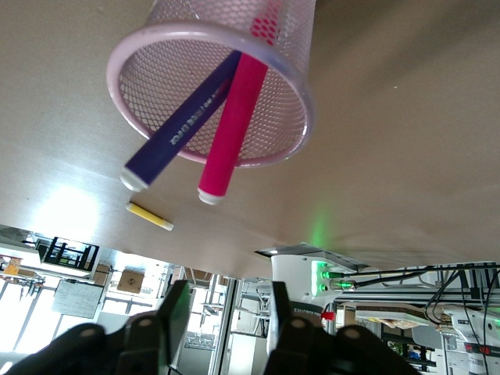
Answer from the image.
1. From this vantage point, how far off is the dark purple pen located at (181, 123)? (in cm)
12.9 centimeters
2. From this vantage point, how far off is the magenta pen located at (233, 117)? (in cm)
14.2 centimeters
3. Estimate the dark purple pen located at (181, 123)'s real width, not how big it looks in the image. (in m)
0.012 meters
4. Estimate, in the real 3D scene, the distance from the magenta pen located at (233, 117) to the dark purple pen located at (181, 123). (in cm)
2.5 centimeters
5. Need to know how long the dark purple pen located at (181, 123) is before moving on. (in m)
0.076 meters
